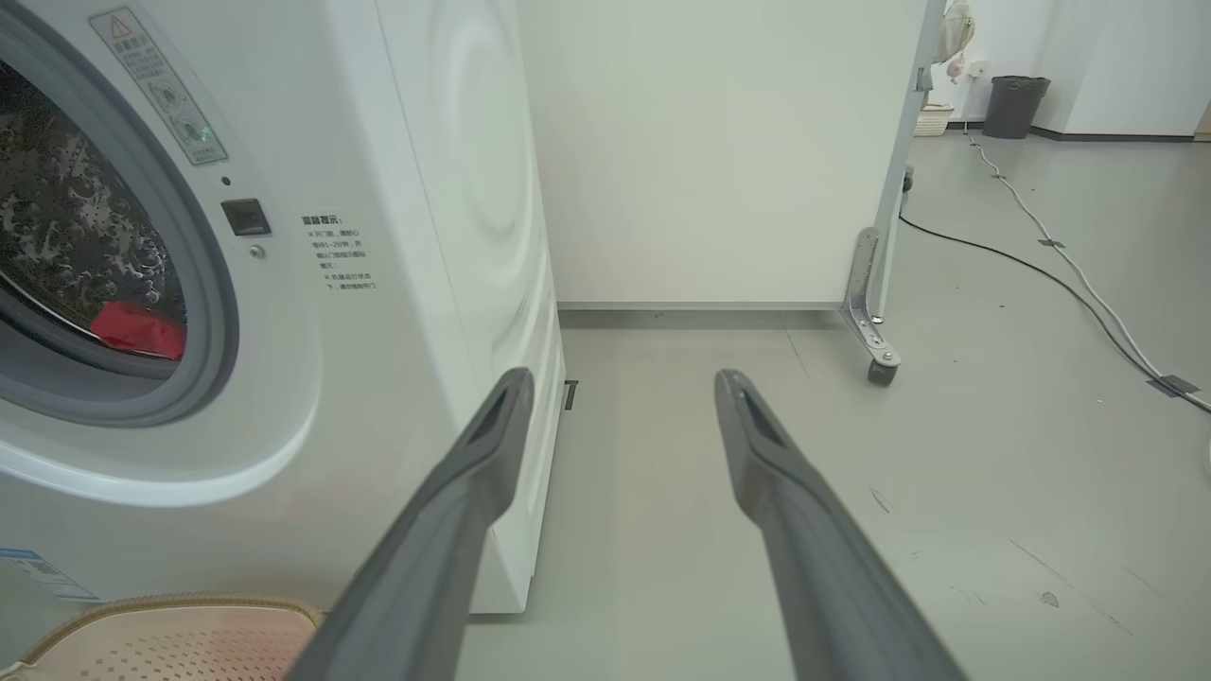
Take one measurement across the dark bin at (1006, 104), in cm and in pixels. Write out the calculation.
True size ≈ 23.6 cm
Endpoints: (989, 102), (1036, 110)
Size in the image = √((1036 - 989)² + (110 - 102)²) = 48 px
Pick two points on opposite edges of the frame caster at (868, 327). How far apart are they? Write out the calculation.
True size ≈ 25.4 cm
Endpoints: (856, 247), (878, 384)
Size in the image = √((878 - 856)² + (384 - 247)²) = 139 px
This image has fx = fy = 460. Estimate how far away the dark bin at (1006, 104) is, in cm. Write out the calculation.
Distance = focal length · true size / size in the image = 460 · 23.6 / 48 = 226.2 cm
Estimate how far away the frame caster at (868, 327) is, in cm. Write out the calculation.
Distance = focal length · true size / size in the image = 460 · 25.4 / 139 = 84.1 cm
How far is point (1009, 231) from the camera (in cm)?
134.5
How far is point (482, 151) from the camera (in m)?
0.40
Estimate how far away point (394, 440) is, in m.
0.34
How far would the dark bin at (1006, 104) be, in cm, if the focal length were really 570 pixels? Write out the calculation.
Distance = focal length · true size / size in the image = 570 · 23.6 / 48 = 280.2 cm
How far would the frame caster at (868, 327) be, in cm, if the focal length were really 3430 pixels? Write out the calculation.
Distance = focal length · true size / size in the image = 3430 · 25.4 / 139 = 626.8 cm
